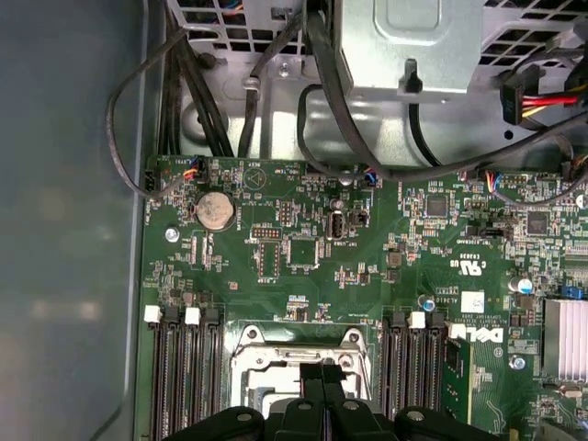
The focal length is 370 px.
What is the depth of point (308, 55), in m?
0.21
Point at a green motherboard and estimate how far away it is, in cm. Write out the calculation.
Location: (415, 285)
Endpoints: (141, 298), (579, 298)
Size in the image = 579 - 141 = 438 px
Real size ~ 23.8 cm
Depth = focal length * real size / size in the image = 370 * 23.8 / 438 = 20.1 cm
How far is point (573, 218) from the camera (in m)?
0.20
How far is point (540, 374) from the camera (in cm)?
20.2
